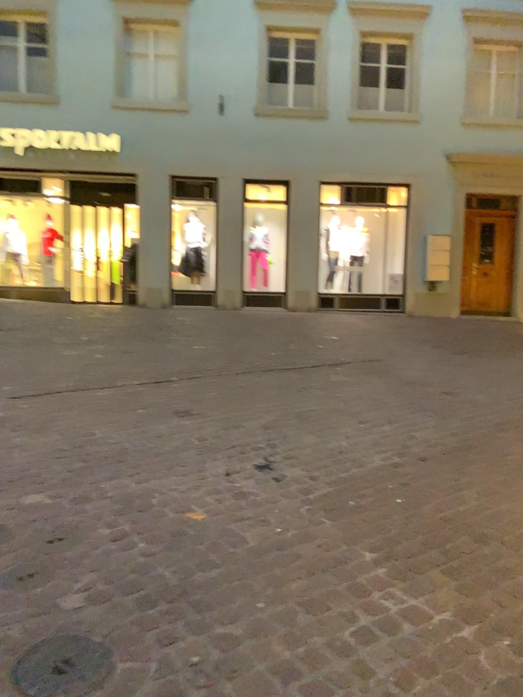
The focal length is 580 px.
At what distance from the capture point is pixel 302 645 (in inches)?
72.8

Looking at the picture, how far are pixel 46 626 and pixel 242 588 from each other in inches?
27.0

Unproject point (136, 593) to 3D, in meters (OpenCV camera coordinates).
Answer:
(-0.45, 0.91, 2.07)

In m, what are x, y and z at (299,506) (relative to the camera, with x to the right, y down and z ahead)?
(0.20, 0.82, 2.87)

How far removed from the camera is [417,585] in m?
2.21

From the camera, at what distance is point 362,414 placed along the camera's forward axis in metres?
4.58

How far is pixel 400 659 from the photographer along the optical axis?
5.94ft

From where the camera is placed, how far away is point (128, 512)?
8.85ft

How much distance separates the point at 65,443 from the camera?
353 centimetres

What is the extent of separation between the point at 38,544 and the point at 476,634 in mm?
1697

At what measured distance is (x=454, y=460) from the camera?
3.55m

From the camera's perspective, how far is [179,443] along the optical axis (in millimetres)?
3703

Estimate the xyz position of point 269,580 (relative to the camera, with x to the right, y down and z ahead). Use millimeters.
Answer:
(35, 917, 2213)

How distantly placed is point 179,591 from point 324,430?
2.18m

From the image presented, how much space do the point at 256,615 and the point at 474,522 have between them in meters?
1.28

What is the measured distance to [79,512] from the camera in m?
2.66

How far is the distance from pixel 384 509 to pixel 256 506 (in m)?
0.64
